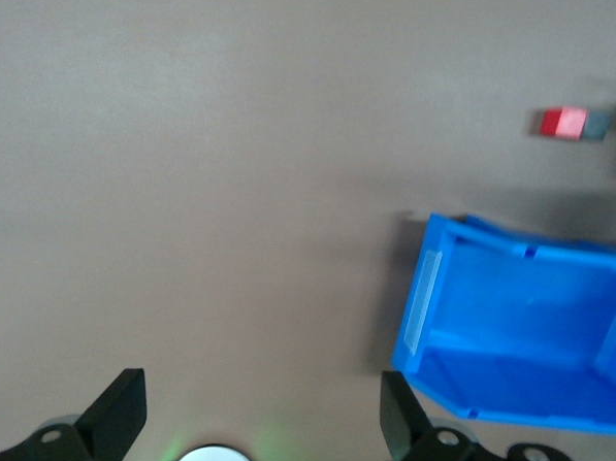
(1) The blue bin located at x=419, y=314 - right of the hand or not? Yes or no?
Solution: yes
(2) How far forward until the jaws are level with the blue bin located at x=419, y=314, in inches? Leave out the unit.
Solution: 14.9
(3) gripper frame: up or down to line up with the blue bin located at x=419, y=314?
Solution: down
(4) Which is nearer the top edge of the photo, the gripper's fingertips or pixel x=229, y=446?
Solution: the gripper's fingertips
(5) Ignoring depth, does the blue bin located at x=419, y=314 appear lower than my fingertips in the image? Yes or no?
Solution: no
